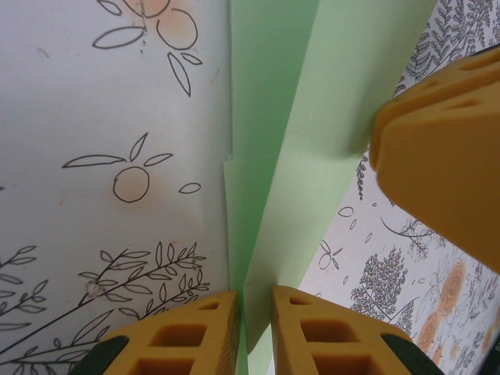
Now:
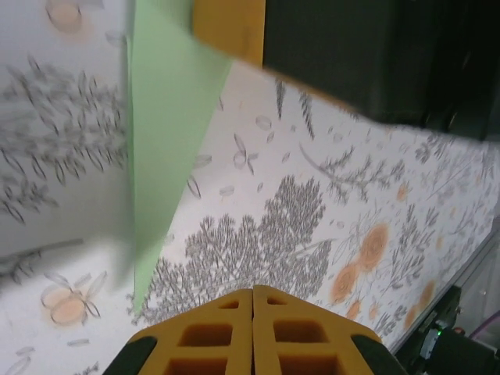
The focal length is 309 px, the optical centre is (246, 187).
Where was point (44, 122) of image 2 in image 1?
[125, 313]
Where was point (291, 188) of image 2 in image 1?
[374, 268]
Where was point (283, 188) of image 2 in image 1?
[367, 271]
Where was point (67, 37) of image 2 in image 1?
[139, 210]
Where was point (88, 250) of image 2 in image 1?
out of view
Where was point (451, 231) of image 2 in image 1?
out of view
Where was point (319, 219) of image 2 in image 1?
[401, 285]
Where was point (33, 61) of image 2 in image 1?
[106, 252]
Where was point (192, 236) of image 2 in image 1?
hidden
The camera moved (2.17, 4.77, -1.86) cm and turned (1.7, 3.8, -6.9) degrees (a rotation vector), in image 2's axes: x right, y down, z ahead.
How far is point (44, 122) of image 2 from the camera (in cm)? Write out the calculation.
Match in image 1: (125, 313)
Lens distortion: small
Without the rotation = (125, 313) rotated by (-1.7, -3.8, 6.9) degrees = (83, 310)
Shift in y = 310 − 122 = 188 px
Pixels from centre = 310 − 187 = 123 px
Depth = (focal length × move down − pixels from centre × move ahead) / shift = (309 × 4.77 − 123 × (-1.86)) / 188 = (1473.93 − (-228.78)) / 188 = 1702.71 / 188 = 9.1 cm
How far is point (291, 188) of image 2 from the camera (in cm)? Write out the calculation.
Match in image 1: (374, 268)
Lens distortion: small
Without the rotation = (374, 268) rotated by (-1.7, -3.8, 6.9) degrees = (341, 289)
Shift in y = 289 − 188 = 101 px
Pixels from centre = 289 − 187 = 102 px
Depth = (focal length × move down − pixels from centre × move ahead) / shift = (309 × 4.77 − 102 × (-1.86)) / 101 = (1473.93 − (-189.72)) / 101 = 1663.65 / 101 = 16.5 cm
